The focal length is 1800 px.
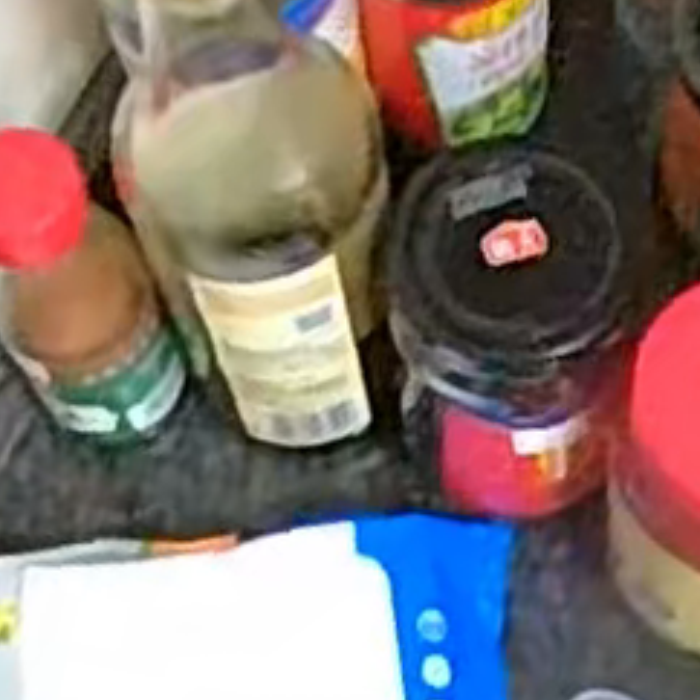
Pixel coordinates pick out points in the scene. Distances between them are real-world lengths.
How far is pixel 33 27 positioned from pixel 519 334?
170 millimetres

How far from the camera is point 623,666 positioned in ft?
1.774

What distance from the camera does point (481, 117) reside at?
1.847 feet

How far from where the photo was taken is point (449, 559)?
1.737ft

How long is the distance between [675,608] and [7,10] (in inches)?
9.80

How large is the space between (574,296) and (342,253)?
61 millimetres

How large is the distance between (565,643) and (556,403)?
97 mm

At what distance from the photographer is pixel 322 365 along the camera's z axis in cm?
51.4

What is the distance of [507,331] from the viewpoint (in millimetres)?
476

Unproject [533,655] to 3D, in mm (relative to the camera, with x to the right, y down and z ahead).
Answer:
(55, 91, 547)

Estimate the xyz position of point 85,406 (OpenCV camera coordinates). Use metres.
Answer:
(-0.077, 0.016, 0.537)

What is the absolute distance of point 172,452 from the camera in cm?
58.4

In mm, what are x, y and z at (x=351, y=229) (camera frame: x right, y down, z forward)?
(0, -31, 464)

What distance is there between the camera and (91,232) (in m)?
0.505

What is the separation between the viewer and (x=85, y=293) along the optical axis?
20.16 inches

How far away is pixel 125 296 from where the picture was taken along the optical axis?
0.514 m
